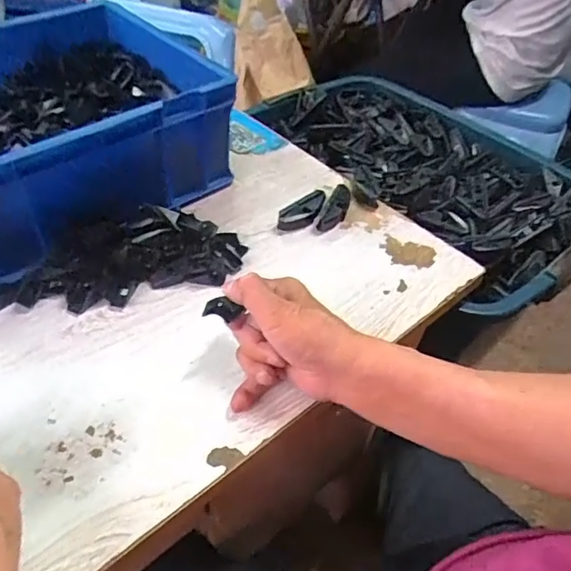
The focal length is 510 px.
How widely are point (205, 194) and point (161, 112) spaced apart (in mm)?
126

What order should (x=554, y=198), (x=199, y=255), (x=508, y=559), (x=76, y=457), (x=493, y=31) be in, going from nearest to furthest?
(x=508, y=559)
(x=76, y=457)
(x=199, y=255)
(x=554, y=198)
(x=493, y=31)

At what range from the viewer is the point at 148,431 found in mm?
397

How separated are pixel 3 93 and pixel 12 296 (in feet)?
0.902

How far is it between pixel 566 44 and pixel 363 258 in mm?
1116

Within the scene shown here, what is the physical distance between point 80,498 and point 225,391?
135 millimetres

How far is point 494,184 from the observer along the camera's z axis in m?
0.780

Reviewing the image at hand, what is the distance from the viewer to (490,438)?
0.343 m

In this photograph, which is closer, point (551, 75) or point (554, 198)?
point (554, 198)

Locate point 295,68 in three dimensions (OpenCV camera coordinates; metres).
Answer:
(0.030, -0.648, 1.585)

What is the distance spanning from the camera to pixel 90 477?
36.6cm

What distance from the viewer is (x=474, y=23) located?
1.380m

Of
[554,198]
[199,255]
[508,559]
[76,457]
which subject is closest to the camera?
[508,559]

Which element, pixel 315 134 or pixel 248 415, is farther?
pixel 315 134

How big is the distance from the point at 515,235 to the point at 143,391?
20.53 inches

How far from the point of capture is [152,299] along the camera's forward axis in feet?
1.613

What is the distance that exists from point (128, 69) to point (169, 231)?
0.240m

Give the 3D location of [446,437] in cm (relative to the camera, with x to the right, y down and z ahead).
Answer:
(11.6, 11.1, 35.9)

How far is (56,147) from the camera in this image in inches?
17.59

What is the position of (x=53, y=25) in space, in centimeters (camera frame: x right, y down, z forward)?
(-27.5, -30.7, 62.9)

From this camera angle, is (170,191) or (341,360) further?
(170,191)

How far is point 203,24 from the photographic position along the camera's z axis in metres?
1.898

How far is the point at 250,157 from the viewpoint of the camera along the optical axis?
674 mm
